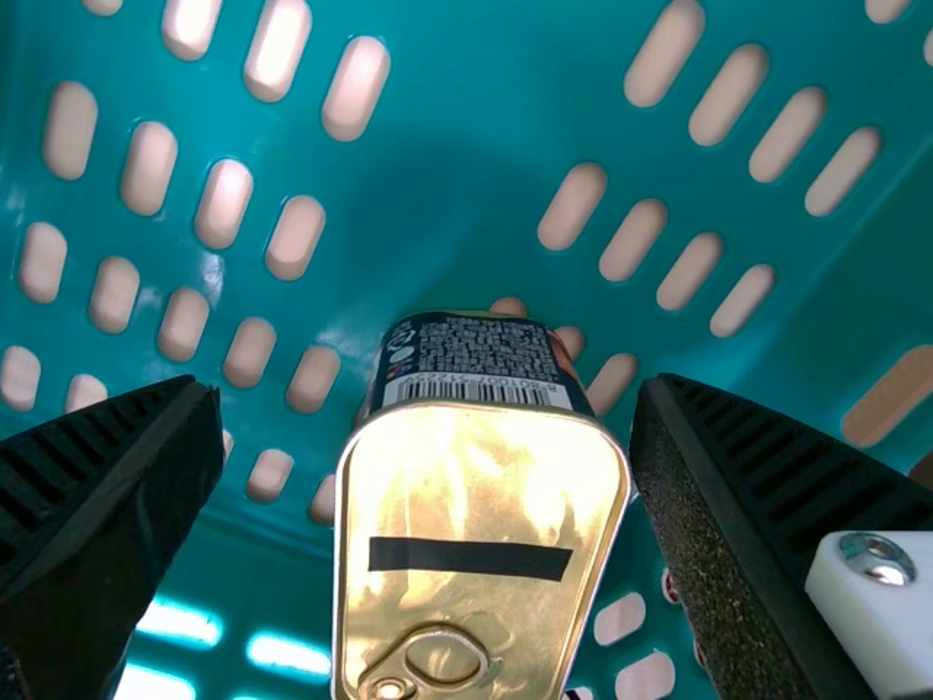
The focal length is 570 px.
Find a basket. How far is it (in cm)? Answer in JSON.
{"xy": [244, 183], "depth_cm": 13.2}
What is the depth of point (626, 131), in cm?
12.9
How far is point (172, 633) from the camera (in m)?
0.15
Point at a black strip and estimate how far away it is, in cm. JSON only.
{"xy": [389, 553], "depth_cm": 11.7}
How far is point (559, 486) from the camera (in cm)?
11.0
